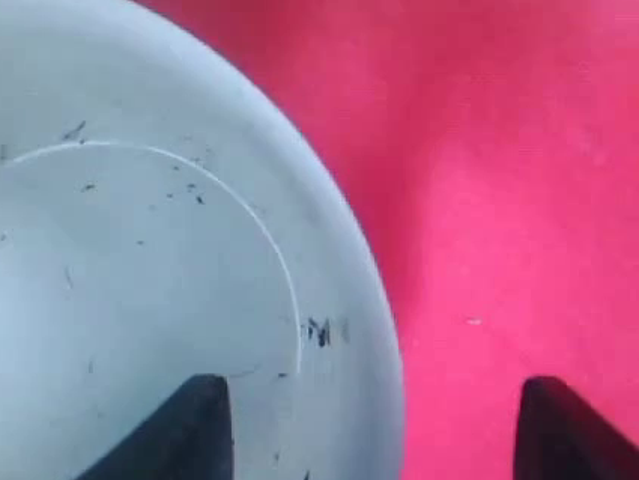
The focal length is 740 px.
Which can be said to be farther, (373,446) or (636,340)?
(636,340)

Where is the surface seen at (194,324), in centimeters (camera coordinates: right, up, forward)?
(-2.6, -1.8, 16.0)

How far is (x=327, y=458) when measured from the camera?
0.134m

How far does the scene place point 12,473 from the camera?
0.166 m

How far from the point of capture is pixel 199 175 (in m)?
0.153

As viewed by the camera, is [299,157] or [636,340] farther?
[636,340]

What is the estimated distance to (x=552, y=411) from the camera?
10.1cm

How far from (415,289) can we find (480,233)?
18 millimetres

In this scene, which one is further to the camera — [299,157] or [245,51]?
[245,51]

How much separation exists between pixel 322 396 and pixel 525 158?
6.0 cm

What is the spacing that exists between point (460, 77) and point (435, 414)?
69 millimetres

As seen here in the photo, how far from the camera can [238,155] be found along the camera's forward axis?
0.420 feet

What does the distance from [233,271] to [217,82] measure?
0.195 ft

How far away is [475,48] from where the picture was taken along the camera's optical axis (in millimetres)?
140

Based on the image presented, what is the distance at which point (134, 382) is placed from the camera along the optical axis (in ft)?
0.541

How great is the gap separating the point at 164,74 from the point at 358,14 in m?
0.048

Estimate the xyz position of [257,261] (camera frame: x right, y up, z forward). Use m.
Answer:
(-0.013, -0.004, 0.153)

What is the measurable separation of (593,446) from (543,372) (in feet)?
0.190

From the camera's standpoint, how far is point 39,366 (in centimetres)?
16.9

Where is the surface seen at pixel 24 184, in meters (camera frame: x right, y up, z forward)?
(-0.062, 0.012, 0.162)

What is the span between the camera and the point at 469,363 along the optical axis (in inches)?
5.95
